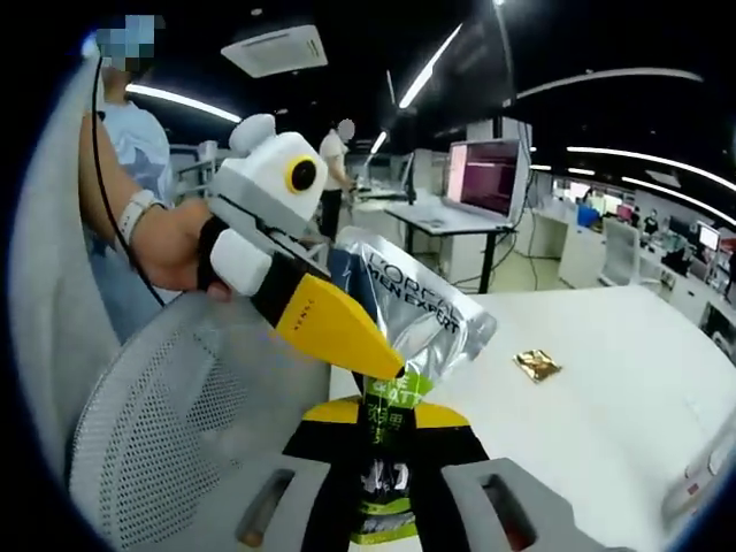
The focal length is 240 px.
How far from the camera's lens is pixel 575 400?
0.711 feet

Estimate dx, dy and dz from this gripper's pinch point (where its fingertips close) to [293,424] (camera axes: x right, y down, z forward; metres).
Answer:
(-0.102, 0.083, 0.078)

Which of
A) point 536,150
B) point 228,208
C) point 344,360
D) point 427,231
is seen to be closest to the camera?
point 344,360

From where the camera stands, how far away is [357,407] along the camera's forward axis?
91mm

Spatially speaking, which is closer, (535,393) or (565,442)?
(565,442)

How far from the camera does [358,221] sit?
165.6 cm

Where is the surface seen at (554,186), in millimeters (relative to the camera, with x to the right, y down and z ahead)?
(3725, -2209, 4000)

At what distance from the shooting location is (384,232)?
166.9cm

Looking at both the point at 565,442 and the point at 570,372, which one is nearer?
the point at 565,442

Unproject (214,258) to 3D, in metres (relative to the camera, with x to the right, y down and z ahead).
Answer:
(-0.075, -0.013, 0.089)

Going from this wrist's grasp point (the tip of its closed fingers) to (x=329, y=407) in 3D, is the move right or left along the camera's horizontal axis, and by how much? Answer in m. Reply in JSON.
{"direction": "left", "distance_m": 0.034}

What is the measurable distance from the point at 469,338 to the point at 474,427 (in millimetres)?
181

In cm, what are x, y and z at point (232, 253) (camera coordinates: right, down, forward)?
(-6.5, -1.5, 9.0)

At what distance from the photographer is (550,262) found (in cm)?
298.2

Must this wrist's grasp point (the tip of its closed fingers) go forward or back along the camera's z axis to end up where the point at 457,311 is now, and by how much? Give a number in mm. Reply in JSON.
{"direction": "back", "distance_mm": 28}

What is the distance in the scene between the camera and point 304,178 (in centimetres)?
14.2

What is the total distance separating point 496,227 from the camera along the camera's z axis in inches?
21.71

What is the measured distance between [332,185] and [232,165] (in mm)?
2076

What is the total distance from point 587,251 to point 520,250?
1.34m

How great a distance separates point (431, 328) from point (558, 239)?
3.79 meters

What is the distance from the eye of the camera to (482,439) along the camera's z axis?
197 mm

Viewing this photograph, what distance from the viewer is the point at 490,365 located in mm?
300

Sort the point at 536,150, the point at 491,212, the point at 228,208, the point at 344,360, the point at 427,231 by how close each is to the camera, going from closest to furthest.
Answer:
the point at 344,360, the point at 228,208, the point at 427,231, the point at 491,212, the point at 536,150

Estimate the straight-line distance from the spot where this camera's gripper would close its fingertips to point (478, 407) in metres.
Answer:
0.17

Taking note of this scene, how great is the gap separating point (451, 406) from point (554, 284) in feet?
9.19

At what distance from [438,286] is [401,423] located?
0.06 meters

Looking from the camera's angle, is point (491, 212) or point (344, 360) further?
point (491, 212)
